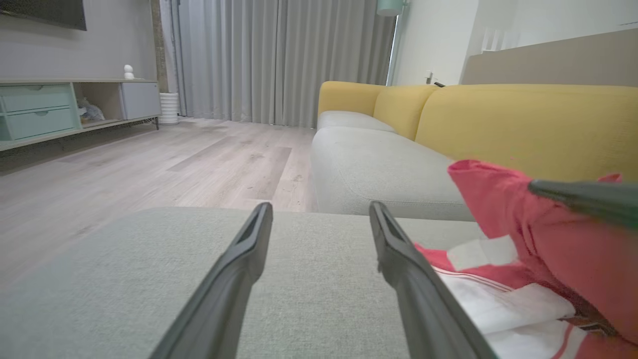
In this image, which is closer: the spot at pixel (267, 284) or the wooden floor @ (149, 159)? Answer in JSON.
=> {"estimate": "spot at pixel (267, 284)"}
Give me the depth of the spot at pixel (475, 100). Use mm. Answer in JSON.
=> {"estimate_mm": 1041}
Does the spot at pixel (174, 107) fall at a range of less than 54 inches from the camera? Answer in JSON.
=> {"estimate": false}
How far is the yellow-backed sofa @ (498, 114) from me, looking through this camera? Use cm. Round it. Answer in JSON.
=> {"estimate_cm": 89}
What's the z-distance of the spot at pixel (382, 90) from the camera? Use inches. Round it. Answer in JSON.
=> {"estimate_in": 100}
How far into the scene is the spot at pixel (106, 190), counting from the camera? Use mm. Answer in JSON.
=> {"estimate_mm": 1197}
